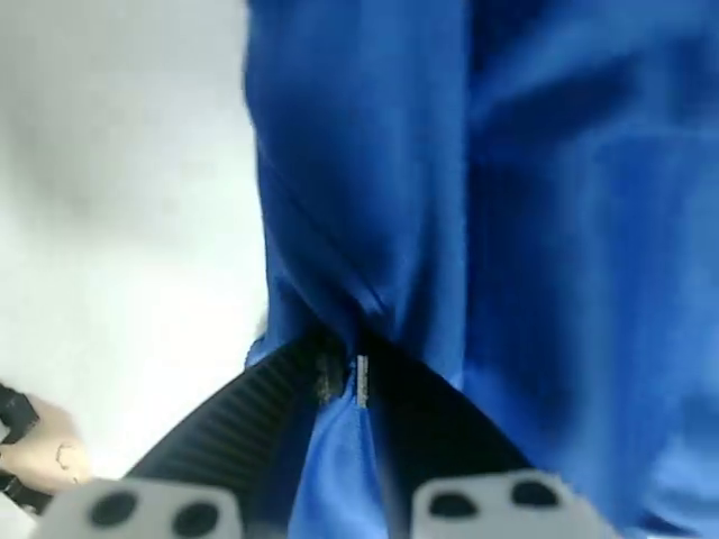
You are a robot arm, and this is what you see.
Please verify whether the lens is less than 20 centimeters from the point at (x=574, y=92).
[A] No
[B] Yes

B

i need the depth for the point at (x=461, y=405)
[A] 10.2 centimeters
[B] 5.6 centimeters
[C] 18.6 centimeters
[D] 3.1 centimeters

A

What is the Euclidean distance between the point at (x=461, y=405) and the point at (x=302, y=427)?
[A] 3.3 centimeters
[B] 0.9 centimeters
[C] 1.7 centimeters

A

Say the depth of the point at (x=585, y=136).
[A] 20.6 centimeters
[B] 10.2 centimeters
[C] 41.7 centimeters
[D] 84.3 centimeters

B

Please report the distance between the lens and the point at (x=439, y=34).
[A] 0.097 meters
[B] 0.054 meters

A

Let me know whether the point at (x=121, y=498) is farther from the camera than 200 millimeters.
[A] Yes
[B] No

B

